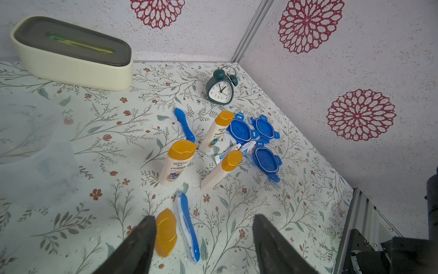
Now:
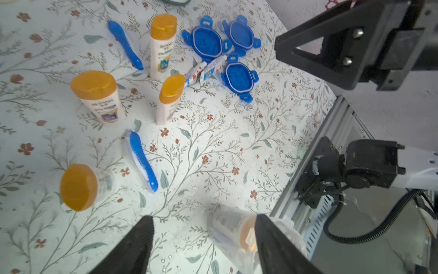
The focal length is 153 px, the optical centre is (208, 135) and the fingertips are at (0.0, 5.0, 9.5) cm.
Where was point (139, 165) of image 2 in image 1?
[185, 227]
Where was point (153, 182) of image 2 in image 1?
[196, 250]
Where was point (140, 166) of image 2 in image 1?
[186, 229]
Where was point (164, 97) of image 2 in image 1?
[228, 166]
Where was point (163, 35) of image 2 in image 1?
[224, 123]
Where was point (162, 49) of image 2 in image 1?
[218, 131]
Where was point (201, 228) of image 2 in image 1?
out of view
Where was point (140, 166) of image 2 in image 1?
[185, 229]
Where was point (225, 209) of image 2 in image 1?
out of view
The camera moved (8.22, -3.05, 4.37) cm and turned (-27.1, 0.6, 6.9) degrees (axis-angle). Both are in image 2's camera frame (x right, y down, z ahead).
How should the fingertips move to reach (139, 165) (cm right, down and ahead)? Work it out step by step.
Match in image 1: (185, 227)
Lens distortion: small
Without the rotation = (185, 227) rotated by (27.1, -0.6, -6.9) degrees = (192, 147)
Shift in x = 192 - 139 = 53 px
Pixels from centre = 192 - 208 = -16 px
Depth = (focal length · move right - pixels from centre · move ahead) / shift = (153 · 8.22 - (-16) · 4.37) / 53 = (1257.66 - (-69.92)) / 53 = 1327.58 / 53 = 25.0 cm
Right of the camera ≈ -11.3 cm
Down from the camera ≈ 4.5 cm
From the fingertips = (right, down, depth) - fingertips = (-11.3, 4.5, 25.0) - (0.0, 5.0, 9.5) = (-11.3, -0.5, 15.5) cm
Between the fingers? no
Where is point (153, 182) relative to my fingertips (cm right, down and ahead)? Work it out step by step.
Match in image 1: (196, 250)
Lens distortion: small
Without the rotation = (196, 250) rotated by (27.1, -0.6, -6.9) degrees = (204, 162)
Shift in x = 204 - 153 = 51 px
Pixels from centre = 204 - 208 = -4 px
Depth = (focal length · move right - pixels from centre · move ahead) / shift = (153 · 8.22 - (-4) · 4.37) / 51 = (1257.66 - (-17.48)) / 51 = 1275.14 / 51 = 25.0 cm
Right of the camera ≈ -9.0 cm
Down from the camera ≈ 7.2 cm
From the fingertips = (right, down, depth) - fingertips = (-9.0, 7.2, 25.0) - (0.0, 5.0, 9.5) = (-9.0, 2.2, 15.5) cm
Between the fingers? no
